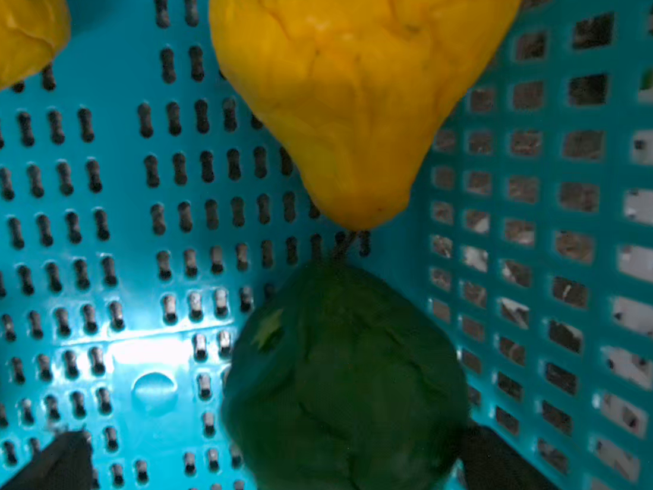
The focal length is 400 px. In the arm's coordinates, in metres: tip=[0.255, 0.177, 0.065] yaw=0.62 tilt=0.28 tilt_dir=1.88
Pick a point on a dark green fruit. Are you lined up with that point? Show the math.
Dark green fruit: at (344, 399)
Going straight down, the gripper lands at: (272, 450)
Offset right in the picture ≈ 0.017 m
Offset up in the picture ≈ 0.013 m
Picture right, in the arm's axes = (cos(yaw), sin(yaw)) = (cos(0.62), sin(0.62)) = (0.814, 0.581)
Picture up, in the arm's axes = (-sin(yaw), cos(yaw)) = (-0.581, 0.814)
Move = offset right × picture right + offset up × picture up = 0.017 × (0.814, 0.581) + 0.013 × (-0.581, 0.814) = (0.006, 0.020) m
Target = tip + move = (0.255, 0.177) + (0.006, 0.020) = (0.261, 0.197) m
Distance to move = √(0.006² + 0.020²) = 0.021 m
Lined up (within 0.02 m)? 0.021 ≥ 0.02, so no
